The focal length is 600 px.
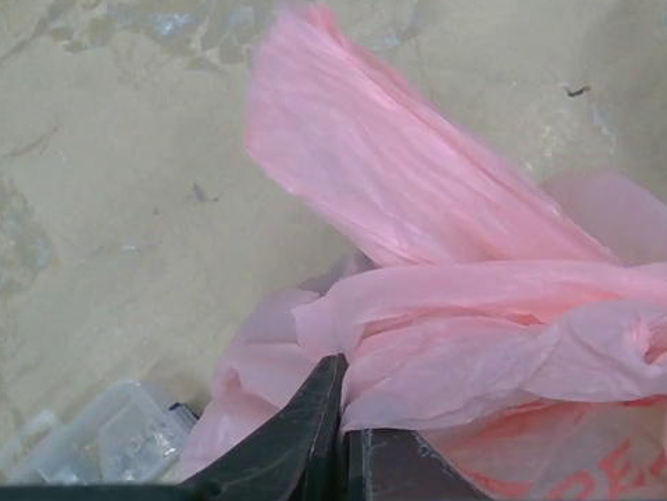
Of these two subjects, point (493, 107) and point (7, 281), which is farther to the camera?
point (7, 281)

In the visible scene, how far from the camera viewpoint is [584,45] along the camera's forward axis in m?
0.335

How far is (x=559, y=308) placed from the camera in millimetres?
120

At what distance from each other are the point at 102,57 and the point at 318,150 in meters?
0.286

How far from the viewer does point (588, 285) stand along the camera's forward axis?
11.8 centimetres

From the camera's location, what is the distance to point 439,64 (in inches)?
13.70

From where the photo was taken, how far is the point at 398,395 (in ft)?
0.350

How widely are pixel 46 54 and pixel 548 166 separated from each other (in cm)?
31.3

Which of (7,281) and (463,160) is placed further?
(7,281)

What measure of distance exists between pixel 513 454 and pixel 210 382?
0.806 feet

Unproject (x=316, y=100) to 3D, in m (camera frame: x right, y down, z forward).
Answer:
(-0.004, -0.037, 0.150)

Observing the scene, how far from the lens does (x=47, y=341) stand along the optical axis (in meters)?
0.371

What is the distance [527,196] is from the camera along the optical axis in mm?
136

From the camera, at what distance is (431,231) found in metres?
0.139

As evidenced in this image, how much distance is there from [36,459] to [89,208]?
0.493ft

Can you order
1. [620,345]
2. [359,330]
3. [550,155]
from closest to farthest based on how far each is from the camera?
1. [620,345]
2. [359,330]
3. [550,155]

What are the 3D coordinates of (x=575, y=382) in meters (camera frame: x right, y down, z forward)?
(0.042, 0.023, 0.099)

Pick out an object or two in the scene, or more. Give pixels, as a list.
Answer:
- twisted pink handle strip (509, 331)
